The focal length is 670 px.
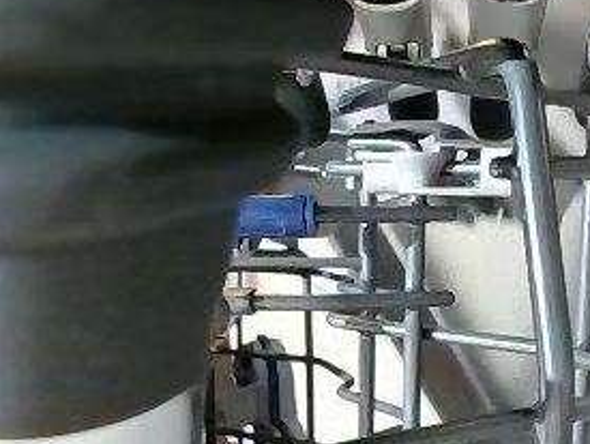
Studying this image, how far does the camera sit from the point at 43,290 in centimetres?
6.6

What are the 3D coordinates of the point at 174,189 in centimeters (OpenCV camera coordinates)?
(-1.0, -0.3, 6.4)

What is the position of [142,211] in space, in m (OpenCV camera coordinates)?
(-0.013, -0.001, 0.064)

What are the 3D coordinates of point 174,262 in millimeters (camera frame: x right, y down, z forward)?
(-12, 4, 70)

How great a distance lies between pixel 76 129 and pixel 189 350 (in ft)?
0.092

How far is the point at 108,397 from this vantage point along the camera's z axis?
7.4 cm

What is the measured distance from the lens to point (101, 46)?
57 mm

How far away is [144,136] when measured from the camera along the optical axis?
62 mm

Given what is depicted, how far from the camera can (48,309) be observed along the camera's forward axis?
6.7cm

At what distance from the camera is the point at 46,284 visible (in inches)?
2.59

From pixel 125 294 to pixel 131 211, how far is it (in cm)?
1.0

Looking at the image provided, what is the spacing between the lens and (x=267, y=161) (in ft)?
0.228

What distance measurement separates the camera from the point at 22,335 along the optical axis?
0.223 ft

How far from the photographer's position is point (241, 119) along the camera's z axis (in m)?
0.067
